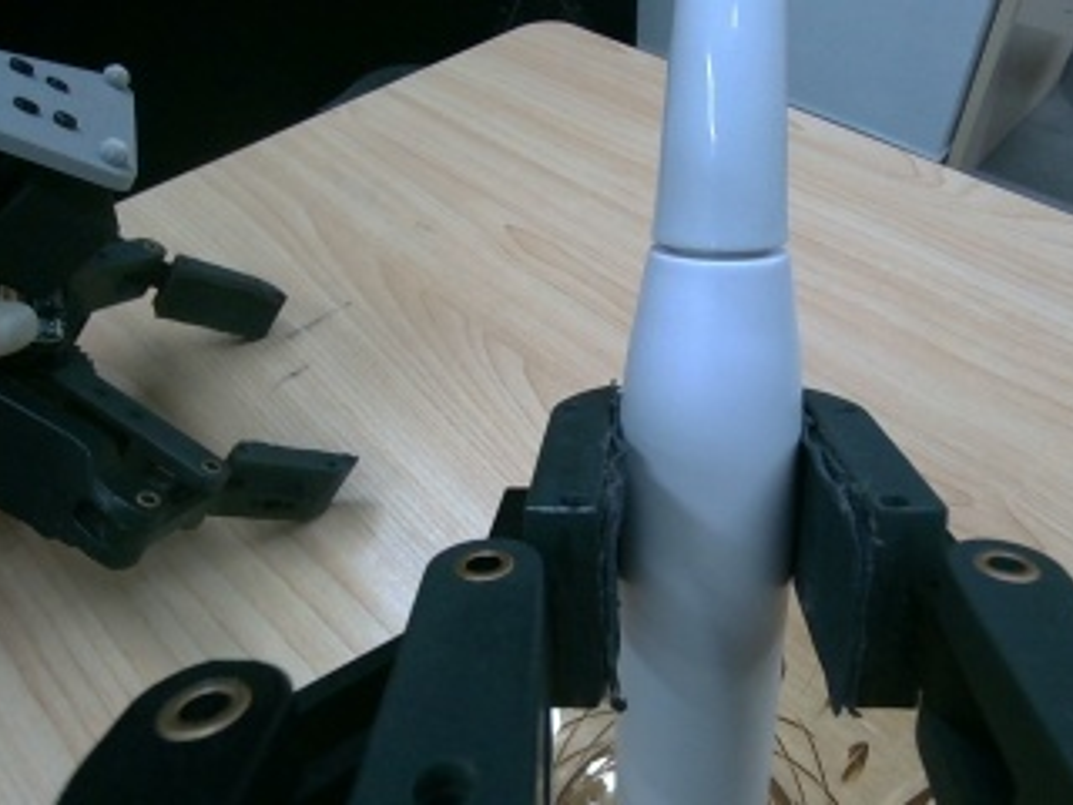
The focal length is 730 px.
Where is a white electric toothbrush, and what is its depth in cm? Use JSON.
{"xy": [712, 337], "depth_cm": 8.6}
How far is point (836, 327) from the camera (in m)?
0.30
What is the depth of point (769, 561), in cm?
9.3
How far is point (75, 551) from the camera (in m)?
0.23
